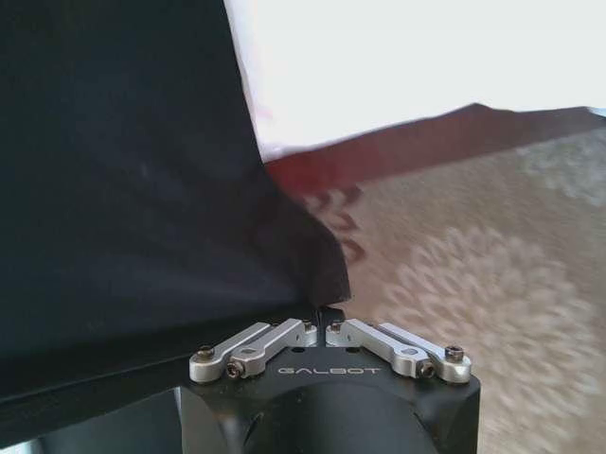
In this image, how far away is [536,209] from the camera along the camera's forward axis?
0.697 m

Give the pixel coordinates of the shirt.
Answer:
[122,161]

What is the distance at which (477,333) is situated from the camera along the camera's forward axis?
0.657m

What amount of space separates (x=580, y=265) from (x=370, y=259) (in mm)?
381

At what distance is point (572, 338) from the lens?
25.39 inches

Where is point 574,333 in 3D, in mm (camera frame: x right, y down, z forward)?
(483, 182, 646)

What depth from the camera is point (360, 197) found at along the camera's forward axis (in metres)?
0.728

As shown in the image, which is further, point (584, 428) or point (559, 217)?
point (559, 217)

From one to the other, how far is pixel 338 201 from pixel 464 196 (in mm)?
242

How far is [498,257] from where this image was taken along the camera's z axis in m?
0.683

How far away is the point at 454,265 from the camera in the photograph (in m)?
0.685

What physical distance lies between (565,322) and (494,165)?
313 millimetres

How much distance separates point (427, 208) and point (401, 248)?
9.3 centimetres

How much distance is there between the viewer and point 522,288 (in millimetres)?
667

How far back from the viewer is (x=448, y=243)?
69.3 centimetres

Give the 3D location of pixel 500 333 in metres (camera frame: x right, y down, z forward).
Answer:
(0.357, 0.184, 0.654)
